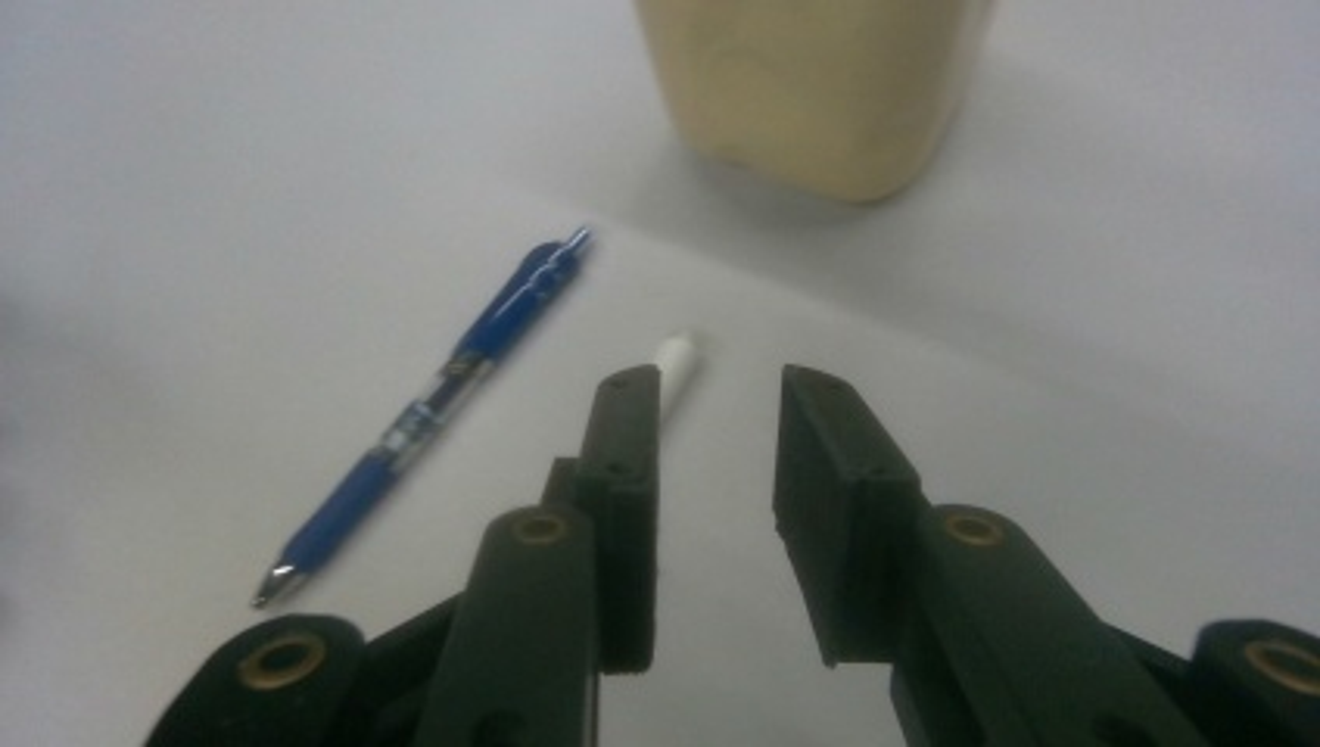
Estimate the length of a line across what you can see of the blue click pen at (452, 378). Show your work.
Physical size ≈ 15.2 cm
Endpoints: (255, 606), (583, 228)
Size in pixels = √((583 - 255)² + (606 - 228)²) = 500 px
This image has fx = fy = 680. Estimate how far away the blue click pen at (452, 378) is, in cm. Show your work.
Depth = focal length · physical size / size in pixels = 680 · 15.2 / 500 = 20.7 cm
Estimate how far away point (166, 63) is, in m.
0.301
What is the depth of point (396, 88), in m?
0.267
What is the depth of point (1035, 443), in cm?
17.7
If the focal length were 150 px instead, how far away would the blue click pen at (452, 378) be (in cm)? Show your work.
Depth = focal length · physical size / size in pixels = 150 · 15.2 / 500 = 4.6 cm
